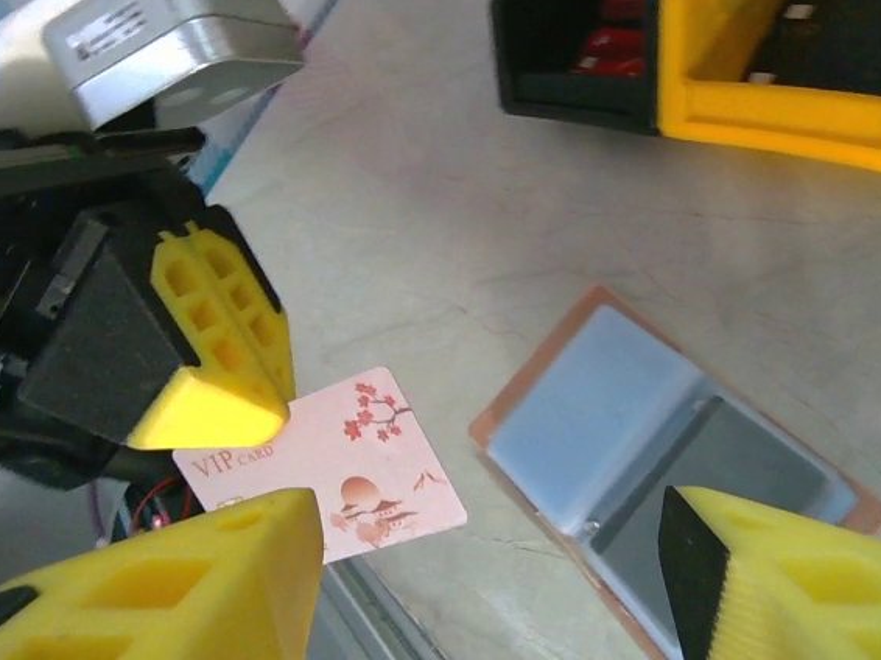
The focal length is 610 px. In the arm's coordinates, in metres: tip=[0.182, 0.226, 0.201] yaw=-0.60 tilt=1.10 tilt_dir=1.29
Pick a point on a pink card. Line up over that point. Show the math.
Pink card: at (357, 473)
Where the gripper would land: (756, 601)
Offset right in the image ≈ -0.078 m
Offset up in the image ≈ 0.029 m
Image right, in the arm's axes = (cos(yaw), sin(yaw)) = (cos(-0.60), sin(-0.60)) = (0.825, -0.565)
Image up, in the arm's axes = (-sin(yaw), cos(yaw)) = (0.565, 0.825)
Move = offset right · image right + offset up · image up = -0.078 · (0.825, -0.565) + 0.029 · (0.565, 0.825) = (-0.048, 0.068) m
New position = tip + move = (0.182, 0.226) + (-0.048, 0.068) = (0.134, 0.294) m
Distance to move = √((-0.048)² + 0.068²) = 0.083 m
Already lined up (within 0.02 m)? 0.083 ≥ 0.02, so no
